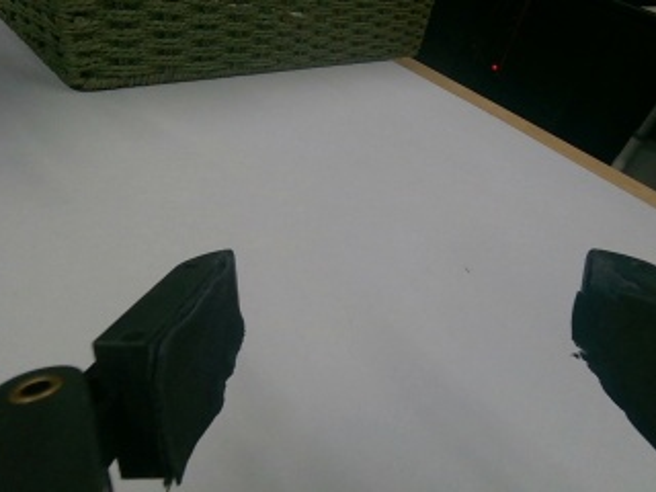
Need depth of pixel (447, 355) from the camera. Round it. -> Approximately 20 centimetres.
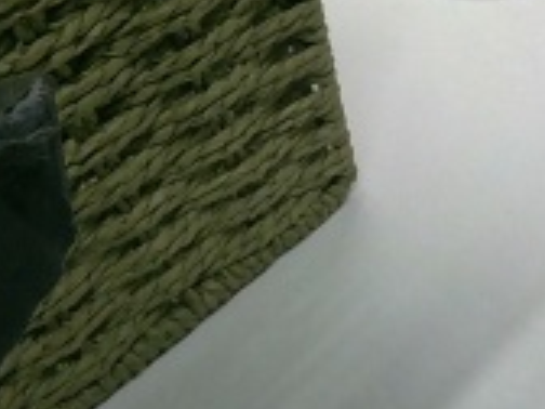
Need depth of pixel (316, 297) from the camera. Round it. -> Approximately 17 centimetres.
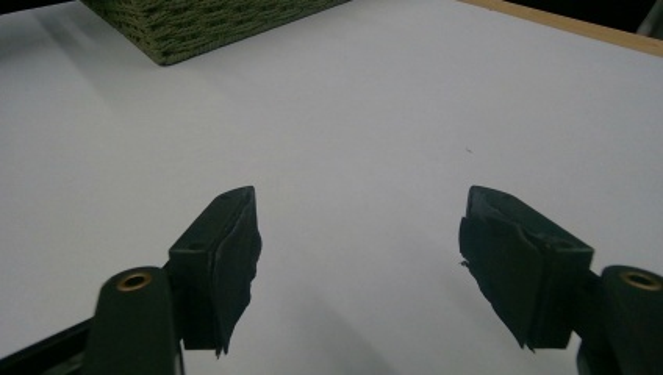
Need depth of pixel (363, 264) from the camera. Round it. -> Approximately 16 centimetres.
